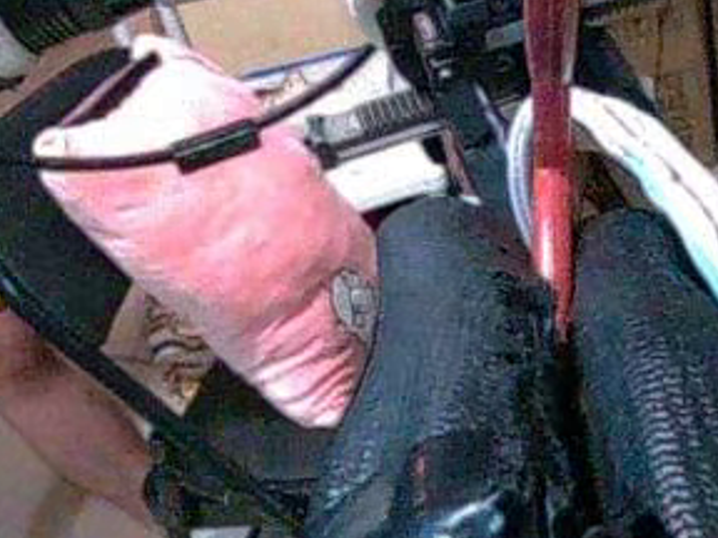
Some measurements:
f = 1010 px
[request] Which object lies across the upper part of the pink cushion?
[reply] A thin black cable
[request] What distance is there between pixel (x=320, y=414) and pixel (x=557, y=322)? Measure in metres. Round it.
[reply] 0.92 metres
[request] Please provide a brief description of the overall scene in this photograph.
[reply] A soft pink object resembling a cushion lies to the left of large, dark, textured forms in the foreground. A red, rod-like object and a curved white band or tube appear at the upper right. The background is cluttered with dark equipment and pale surfaces, and part of what appears to be a bare limb is visible at the lower left.
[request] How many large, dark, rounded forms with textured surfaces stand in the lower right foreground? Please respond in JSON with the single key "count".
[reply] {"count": 2}
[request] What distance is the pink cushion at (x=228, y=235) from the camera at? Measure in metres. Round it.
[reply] 0.92 metres
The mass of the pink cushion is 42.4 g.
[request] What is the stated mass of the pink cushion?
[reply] 42.4 g
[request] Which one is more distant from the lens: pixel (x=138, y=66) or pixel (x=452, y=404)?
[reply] Pixel (x=138, y=66)
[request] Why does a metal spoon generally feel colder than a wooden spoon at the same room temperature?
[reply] Metal conducts heat away from the hand more rapidly than wood does.
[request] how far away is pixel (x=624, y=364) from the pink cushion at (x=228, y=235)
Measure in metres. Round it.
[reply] 0.86 metres
